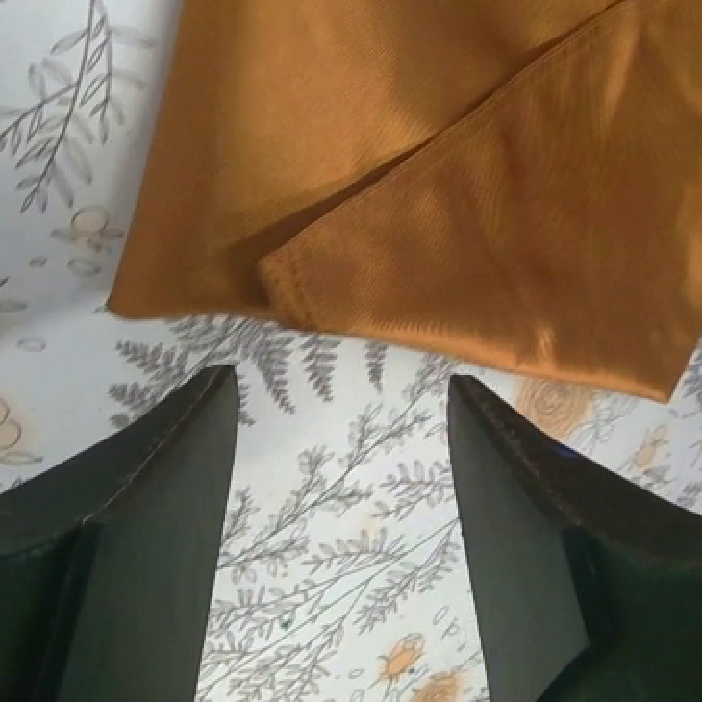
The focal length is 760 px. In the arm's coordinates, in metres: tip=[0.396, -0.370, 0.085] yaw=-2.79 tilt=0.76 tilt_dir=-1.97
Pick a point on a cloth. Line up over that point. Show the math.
Cloth: pixel (497, 74)
Going straight down, the gripper lands at: (260, 330)
Offset right in the image ≈ 0.074 m
Offset up in the image ≈ 0.055 m
Image right, in the arm's axes = (cos(yaw), sin(yaw)) = (cos(-2.79), sin(-2.79)) = (-0.939, -0.344)
Image up, in the arm's axes = (-sin(yaw), cos(yaw)) = (0.344, -0.939)
Move = offset right * image right + offset up * image up = 0.074 * (-0.939, -0.344) + 0.055 * (0.344, -0.939) = (-0.051, -0.077) m
Target = tip + move = (0.396, -0.370) + (-0.051, -0.077) = (0.345, -0.447) m
Length of the move = sqrt((-0.051)^2 + (-0.077)^2) = 0.092 m
Lined up to begin with (within 0.02 m)? 0.092 >= 0.02, so no
